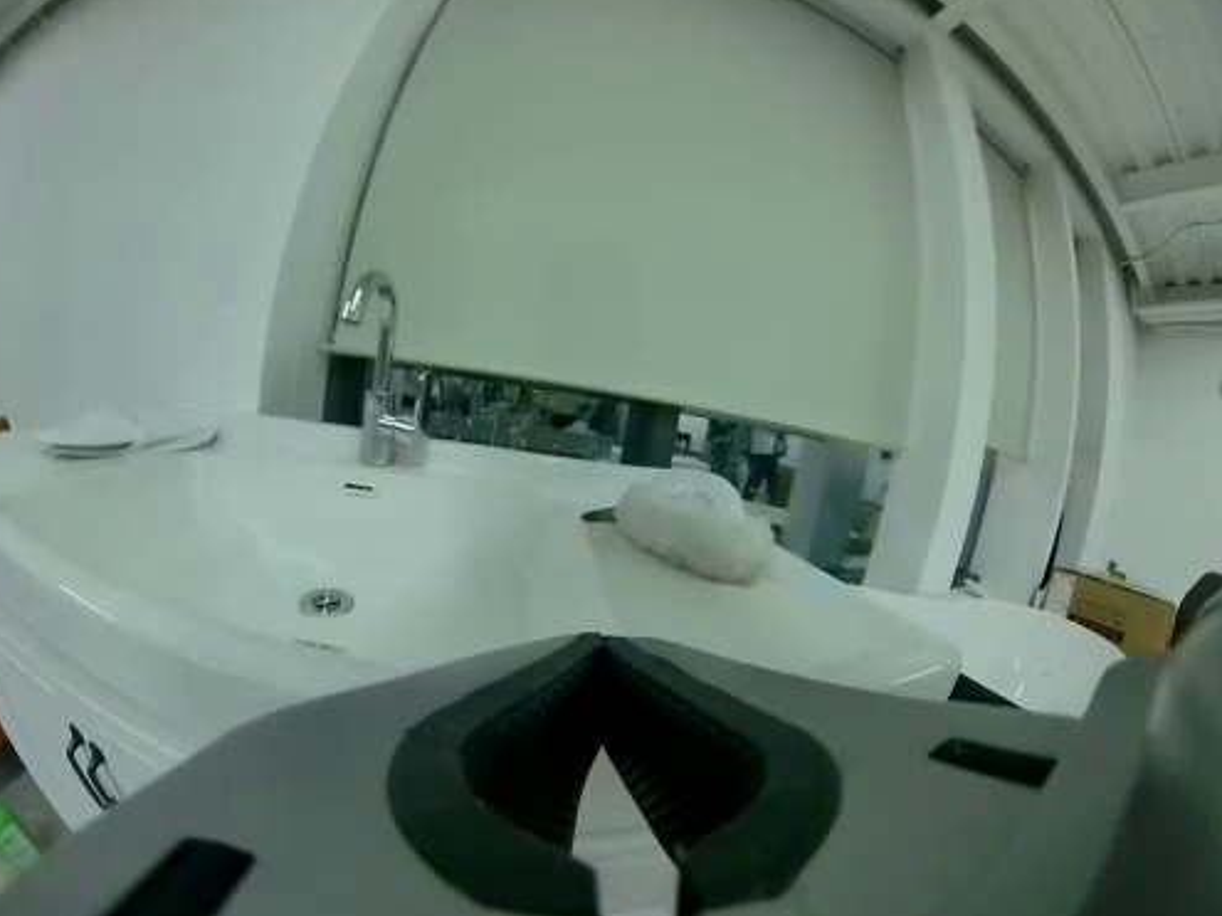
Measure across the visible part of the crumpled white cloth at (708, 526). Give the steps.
Real size: about 16.4 cm
Edge pixels: (628, 487), (768, 556)
Size in the image = sqrt((768 - 628)^2 + (556 - 487)^2) = 156 px
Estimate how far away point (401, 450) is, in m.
0.522
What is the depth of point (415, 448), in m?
0.528
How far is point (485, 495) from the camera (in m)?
0.506
